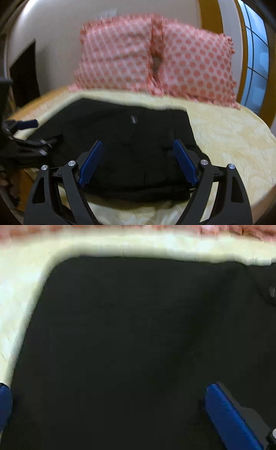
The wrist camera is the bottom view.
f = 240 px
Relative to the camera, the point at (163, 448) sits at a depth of 11.4 centimeters.
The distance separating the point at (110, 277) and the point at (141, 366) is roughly 10.1 centimeters.
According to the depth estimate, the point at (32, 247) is 35.4 centimeters from the camera.
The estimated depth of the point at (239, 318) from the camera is 18.3 centimeters.
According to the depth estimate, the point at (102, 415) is 12.5 centimeters from the camera.
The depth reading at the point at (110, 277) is 21.1 centimeters.
